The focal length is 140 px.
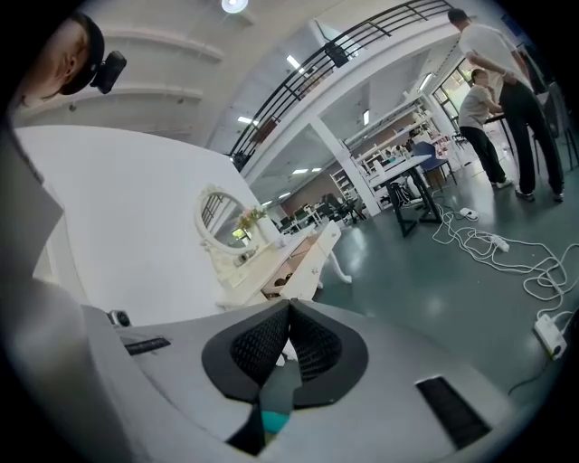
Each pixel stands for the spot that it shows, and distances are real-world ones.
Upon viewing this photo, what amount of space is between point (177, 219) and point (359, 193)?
113.36 inches

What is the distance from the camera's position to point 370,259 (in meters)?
1.474

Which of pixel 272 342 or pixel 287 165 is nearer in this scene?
pixel 272 342

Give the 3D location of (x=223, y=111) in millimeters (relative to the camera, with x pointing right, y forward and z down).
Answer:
(-2008, 3062, -3550)

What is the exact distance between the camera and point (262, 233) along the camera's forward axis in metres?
1.287

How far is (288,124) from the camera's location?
8.168 feet

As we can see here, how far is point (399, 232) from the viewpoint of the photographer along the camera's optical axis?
1482 millimetres

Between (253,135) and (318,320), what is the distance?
4378 millimetres

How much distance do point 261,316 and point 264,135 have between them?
160.50 inches

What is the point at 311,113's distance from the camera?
2237mm

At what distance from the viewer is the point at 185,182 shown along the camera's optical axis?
0.967 m

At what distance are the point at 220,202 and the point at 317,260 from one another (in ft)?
3.317

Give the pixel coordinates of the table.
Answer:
[271, 266]

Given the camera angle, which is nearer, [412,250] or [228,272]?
[228,272]

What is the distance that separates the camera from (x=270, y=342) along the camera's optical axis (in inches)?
3.17

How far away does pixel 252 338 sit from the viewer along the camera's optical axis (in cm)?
6.6

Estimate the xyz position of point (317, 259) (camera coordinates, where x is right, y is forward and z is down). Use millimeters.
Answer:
(151, 749, 162)

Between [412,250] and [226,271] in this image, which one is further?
[412,250]
